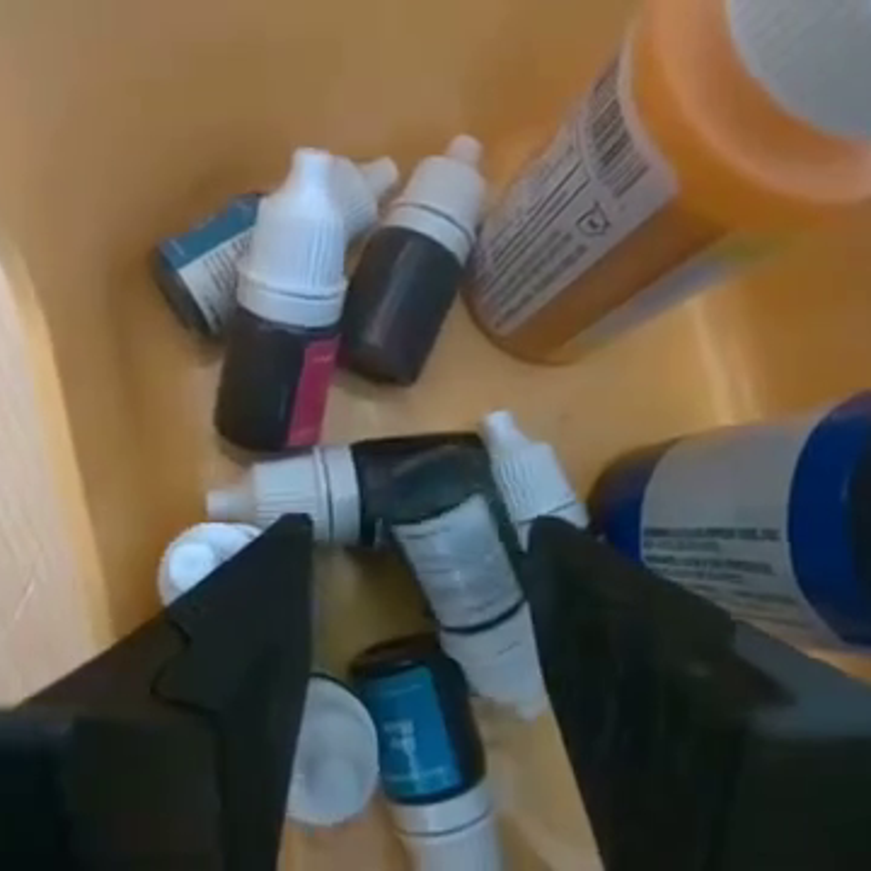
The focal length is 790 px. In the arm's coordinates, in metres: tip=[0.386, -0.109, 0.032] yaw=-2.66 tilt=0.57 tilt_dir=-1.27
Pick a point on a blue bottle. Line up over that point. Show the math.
Blue bottle: pixel (850, 545)
Spot straight below the gripper: (398, 568)
Offset right in the image ≈ 0.044 m
Offset up in the image ≈ 0.002 m
Image right, in the arm's axes = (cos(yaw), sin(yaw)) = (cos(-2.66), sin(-2.66)) = (-0.886, -0.463)
Image up, in the arm's axes = (-sin(yaw), cos(yaw)) = (0.463, -0.886)
Move = offset right * image right + offset up * image up = 0.044 * (-0.886, -0.463) + 0.002 * (0.463, -0.886) = (-0.038, -0.022) m
Goal = tip + move = (0.386, -0.109) + (-0.038, -0.022) = (0.348, -0.131) m
Distance to move = sqrt((-0.038)^2 + (-0.022)^2) = 0.044 m
Lined up to begin with (within 0.02 m)? 0.044 >= 0.02, so no
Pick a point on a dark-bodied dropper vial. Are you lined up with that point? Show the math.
Dark-bodied dropper vial: pixel (414, 494)
Spot straight below the gripper: (398, 568)
Offset right in the image ≈ 0.002 m
Offset up in the image ≈ 0.012 m
Image right, in the arm's axes = (cos(yaw), sin(yaw)) = (cos(-2.66), sin(-2.66)) = (-0.886, -0.463)
Image up, in the arm's axes = (-sin(yaw), cos(yaw)) = (0.463, -0.886)
Move = offset right * image right + offset up * image up = 0.002 * (-0.886, -0.463) + 0.012 * (0.463, -0.886) = (0.004, -0.012) m
Goal = tip + move = (0.386, -0.109) + (0.004, -0.012) = (0.390, -0.121) m
Distance to move = sqrt(0.004^2 + (-0.012)^2) = 0.013 m
Lined up (within 0.02 m)? 0.013 < 0.02, so yes
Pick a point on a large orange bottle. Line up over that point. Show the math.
Large orange bottle: pixel (707, 168)
Spot straight below the gripper: (398, 568)
Offset right in the image ≈ 0.025 m
Offset up in the image ≈ 0.042 m
Image right, in the arm's axes = (cos(yaw), sin(yaw)) = (cos(-2.66), sin(-2.66)) = (-0.886, -0.463)
Image up, in the arm's axes = (-sin(yaw), cos(yaw)) = (0.463, -0.886)
Move = offset right * image right + offset up * image up = 0.025 * (-0.886, -0.463) + 0.042 * (0.463, -0.886) = (-0.003, -0.049) m
Goal = tip + move = (0.386, -0.109) + (-0.003, -0.049) = (0.383, -0.158) m
Distance to move = sqrt((-0.003)^2 + (-0.049)^2) = 0.049 m
Lined up to begin with (within 0.02 m)? 0.049 >= 0.02, so no
